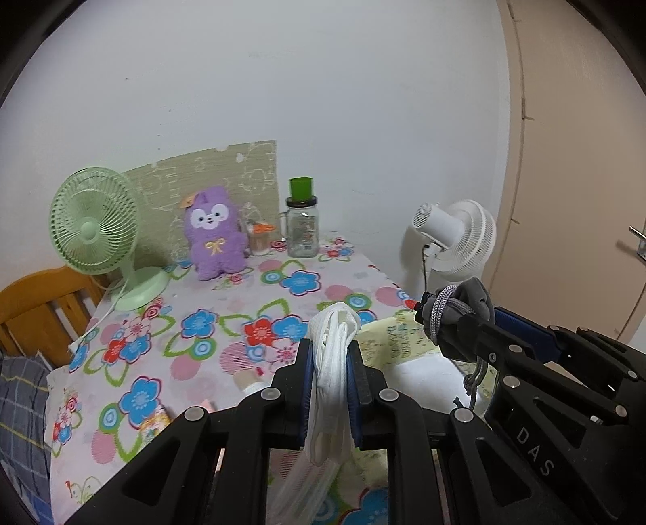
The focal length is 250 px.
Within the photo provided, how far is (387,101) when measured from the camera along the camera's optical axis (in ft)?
1.925

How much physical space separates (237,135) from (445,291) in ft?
1.954

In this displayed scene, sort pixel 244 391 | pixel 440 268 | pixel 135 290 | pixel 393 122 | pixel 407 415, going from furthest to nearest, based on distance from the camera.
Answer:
pixel 440 268, pixel 393 122, pixel 135 290, pixel 244 391, pixel 407 415

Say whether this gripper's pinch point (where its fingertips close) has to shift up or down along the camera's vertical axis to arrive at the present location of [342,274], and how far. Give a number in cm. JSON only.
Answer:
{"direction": "up", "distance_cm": 5.1}

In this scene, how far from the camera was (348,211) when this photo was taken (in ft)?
2.425

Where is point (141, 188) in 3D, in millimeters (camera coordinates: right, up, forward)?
(-466, 237, 468)

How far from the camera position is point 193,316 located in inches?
16.43

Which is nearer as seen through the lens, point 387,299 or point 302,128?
point 387,299

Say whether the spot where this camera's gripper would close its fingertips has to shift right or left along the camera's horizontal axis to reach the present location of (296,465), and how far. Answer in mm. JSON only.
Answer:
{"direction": "left", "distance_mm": 31}

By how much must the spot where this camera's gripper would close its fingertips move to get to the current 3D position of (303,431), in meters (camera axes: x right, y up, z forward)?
(-0.007, -0.011, -0.065)

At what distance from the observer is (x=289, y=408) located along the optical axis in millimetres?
72

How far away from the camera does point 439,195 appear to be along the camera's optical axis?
0.842 m

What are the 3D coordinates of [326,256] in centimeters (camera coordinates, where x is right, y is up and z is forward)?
(0.2, 6.2, 60.2)

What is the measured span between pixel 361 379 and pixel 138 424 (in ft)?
1.119

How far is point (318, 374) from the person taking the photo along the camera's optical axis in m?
0.098

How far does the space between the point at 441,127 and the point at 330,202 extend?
1.677 ft

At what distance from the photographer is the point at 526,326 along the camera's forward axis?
0.350 feet

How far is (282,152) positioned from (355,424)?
0.649 meters

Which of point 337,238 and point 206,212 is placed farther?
point 337,238

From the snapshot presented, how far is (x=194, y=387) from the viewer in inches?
11.50

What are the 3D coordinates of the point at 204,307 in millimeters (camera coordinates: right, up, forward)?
(-234, -49, 440)

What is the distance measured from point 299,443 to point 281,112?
66.9 cm

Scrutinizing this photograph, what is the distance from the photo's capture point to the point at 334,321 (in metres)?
0.111

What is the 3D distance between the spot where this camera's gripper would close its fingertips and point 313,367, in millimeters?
31

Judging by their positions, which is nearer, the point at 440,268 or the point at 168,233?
the point at 168,233

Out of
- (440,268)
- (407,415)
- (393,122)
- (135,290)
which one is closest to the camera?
(407,415)

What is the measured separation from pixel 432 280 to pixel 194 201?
911 millimetres
